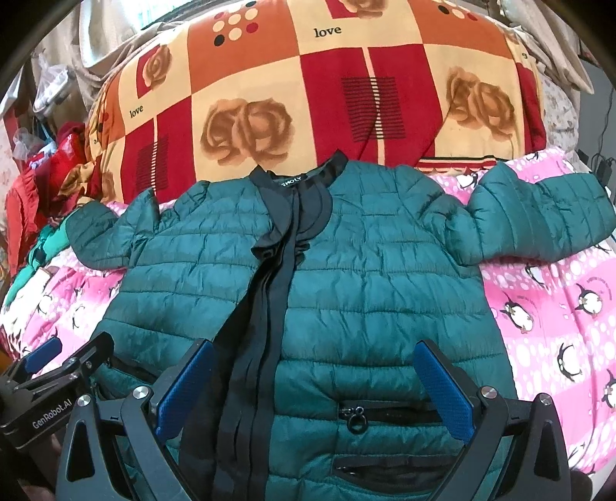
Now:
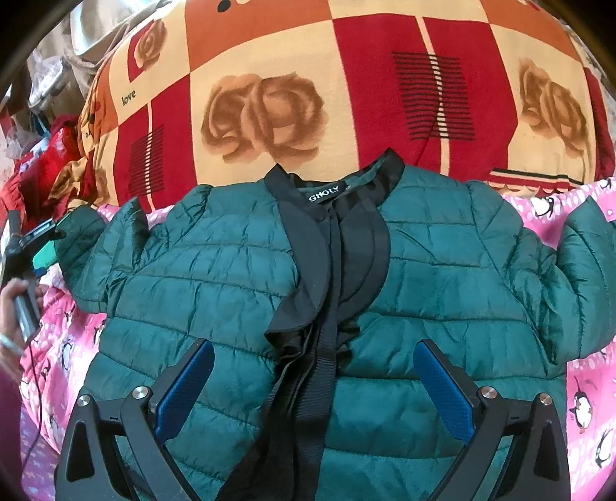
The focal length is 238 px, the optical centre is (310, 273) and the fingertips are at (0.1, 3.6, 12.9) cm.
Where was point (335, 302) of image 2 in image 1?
[293, 233]
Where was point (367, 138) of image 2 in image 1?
[322, 143]
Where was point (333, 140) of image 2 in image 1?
[298, 146]
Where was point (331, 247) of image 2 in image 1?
[293, 209]
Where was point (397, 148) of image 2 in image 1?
[344, 149]
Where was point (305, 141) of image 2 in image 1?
[278, 148]
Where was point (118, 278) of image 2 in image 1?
[141, 239]
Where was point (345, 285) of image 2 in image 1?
[301, 225]
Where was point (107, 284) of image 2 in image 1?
[132, 243]
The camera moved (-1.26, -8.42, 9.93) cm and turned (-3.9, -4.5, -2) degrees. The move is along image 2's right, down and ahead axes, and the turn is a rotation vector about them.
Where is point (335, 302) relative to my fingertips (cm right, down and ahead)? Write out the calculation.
Match in image 1: (293, 233)
Lens distortion: small
With the camera's turn undone = (293, 233) rotated by (3.9, 4.5, 2) degrees = (313, 216)
Parallax in y = 216 - 302 = -86 px
Pixels from centre = 216 - 273 = -57 px
Depth = (focal length × move down - pixels from centre × move ahead) / parallax = (238 × (-8.42) - (-57) × 9.93) / (-86) = (-2003.96 - (-566.01)) / (-86) = -1437.95 / (-86) = 16.7 cm
Right of the camera = (x - centre x) × depth / focal length = (335 - 310) × 16.7 / 238 = 1.8 cm
Down from the camera = (y - centre y) × depth / focal length = (302 - 273) × 16.7 / 238 = 2.0 cm
From the fingertips = (right, down, depth) - fingertips = (1.8, 2.0, 16.7) - (0.1, 3.6, 12.9) = (1.7, -1.6, 3.8) cm
Would the fingertips close on that exact spot? no
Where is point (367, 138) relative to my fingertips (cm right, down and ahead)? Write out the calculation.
Match in image 1: (322, 143)
Lens distortion: too large to triangulate
Depth by eye ≈ 26.5 cm
Right of the camera ≈ 7.4 cm
Down from the camera ≈ -17.4 cm
From the fingertips = (right, down, depth) - fingertips = (7.4, -17.4, 26.5) - (0.1, 3.6, 12.9) = (7.3, -21.0, 13.6) cm
Would the fingertips close on that exact spot? no
